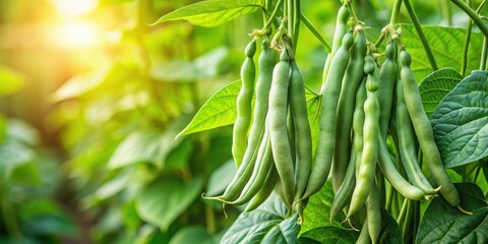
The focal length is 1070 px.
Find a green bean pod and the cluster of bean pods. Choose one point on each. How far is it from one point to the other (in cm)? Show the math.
Green bean pod: pixel (328, 120), depth ≈ 72.3 cm
Cluster of bean pods: pixel (269, 131), depth ≈ 71.1 cm
Gap in the image plane ≈ 4.1 cm
Depth gap = 72.3 - 71.1 = 1.2 cm
Straight-line distance = sqrt(gap in the image plane^2 + depth gap^2) = sqrt(4.1^2 + 1.2^2) = 4.3 cm
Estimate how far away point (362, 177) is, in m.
0.706
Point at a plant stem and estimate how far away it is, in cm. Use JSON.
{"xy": [466, 48], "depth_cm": 82.9}
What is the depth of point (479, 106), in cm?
75.2
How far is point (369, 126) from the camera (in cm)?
71.2
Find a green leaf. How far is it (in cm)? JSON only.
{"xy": [440, 48], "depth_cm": 90.6}
